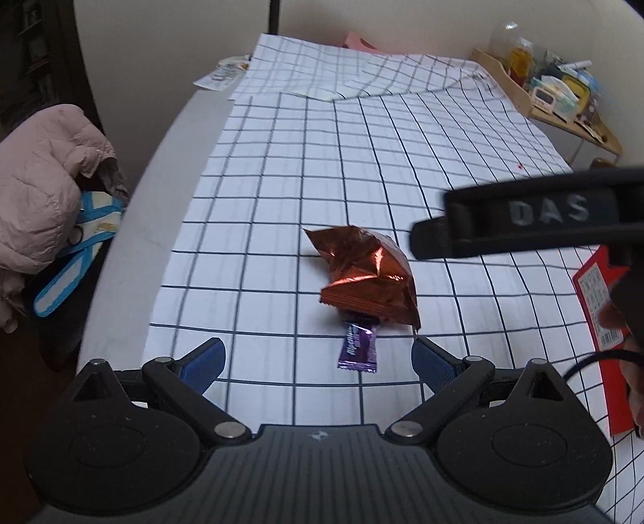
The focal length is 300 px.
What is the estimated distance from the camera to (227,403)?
0.193m

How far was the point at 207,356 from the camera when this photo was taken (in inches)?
4.62

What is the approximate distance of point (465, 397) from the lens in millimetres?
70

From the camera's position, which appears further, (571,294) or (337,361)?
(571,294)

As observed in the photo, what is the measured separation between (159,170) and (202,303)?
0.221 meters

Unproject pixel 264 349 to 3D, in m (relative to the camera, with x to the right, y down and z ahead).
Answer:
(-0.041, 0.061, 0.220)

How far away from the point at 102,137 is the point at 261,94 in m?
0.536

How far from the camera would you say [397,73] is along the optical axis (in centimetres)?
59.5

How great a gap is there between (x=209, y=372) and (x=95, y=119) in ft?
3.785

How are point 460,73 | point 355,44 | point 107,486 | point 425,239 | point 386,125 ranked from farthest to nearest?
1. point 355,44
2. point 460,73
3. point 386,125
4. point 425,239
5. point 107,486

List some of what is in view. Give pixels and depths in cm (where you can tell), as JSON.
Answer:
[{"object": "checked cloth", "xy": [322, 169], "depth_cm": 35.3}, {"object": "small purple candy wrapper", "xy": [358, 348], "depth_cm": 21.9}, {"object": "red box", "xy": [599, 322]}, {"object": "pink jacket", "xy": [44, 177]}, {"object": "brown foil Oreo packet", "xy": [368, 277], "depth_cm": 20.4}]

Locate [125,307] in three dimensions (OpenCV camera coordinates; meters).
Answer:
(-0.173, 0.035, 0.228)

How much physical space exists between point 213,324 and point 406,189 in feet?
0.865

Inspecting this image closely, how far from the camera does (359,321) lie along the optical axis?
22.6cm

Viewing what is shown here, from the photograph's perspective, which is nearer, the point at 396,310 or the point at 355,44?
the point at 396,310

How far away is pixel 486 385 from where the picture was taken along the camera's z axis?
0.263 feet

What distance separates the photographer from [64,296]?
0.530 meters

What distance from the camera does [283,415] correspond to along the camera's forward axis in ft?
0.629
